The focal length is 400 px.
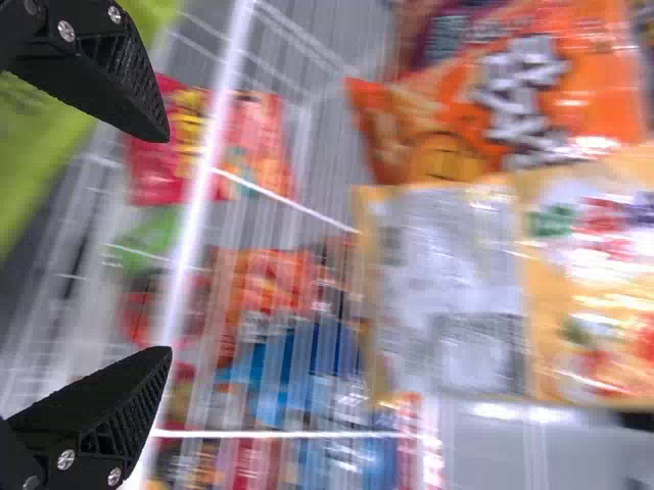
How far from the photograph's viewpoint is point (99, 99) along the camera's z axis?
0.408 ft

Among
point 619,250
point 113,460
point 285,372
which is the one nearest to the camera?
point 113,460

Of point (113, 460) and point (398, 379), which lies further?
point (398, 379)

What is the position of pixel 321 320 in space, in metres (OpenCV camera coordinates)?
(-0.010, 0.075, 0.392)

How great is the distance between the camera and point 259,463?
1.175 ft

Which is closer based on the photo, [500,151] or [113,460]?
[113,460]

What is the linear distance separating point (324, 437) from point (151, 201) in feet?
0.883

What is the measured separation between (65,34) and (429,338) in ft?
0.866

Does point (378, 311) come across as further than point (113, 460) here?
Yes

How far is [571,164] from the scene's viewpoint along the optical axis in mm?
280

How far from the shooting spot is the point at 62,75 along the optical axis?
11.1 cm

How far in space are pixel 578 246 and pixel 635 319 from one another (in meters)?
0.057

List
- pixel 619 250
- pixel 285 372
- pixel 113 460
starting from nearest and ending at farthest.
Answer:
pixel 113 460 → pixel 619 250 → pixel 285 372

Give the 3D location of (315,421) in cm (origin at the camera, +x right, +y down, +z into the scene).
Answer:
(-1.5, 16.3, 36.5)

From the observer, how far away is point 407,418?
1.191 ft

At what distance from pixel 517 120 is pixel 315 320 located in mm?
250

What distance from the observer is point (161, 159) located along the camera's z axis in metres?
0.373

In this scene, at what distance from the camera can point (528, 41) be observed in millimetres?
329

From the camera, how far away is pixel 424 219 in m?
0.300

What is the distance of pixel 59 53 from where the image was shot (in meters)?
0.101

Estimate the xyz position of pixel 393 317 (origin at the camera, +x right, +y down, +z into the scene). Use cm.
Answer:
(4.7, 5.7, 30.1)

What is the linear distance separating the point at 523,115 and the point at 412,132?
0.286 feet

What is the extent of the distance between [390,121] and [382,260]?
129 mm
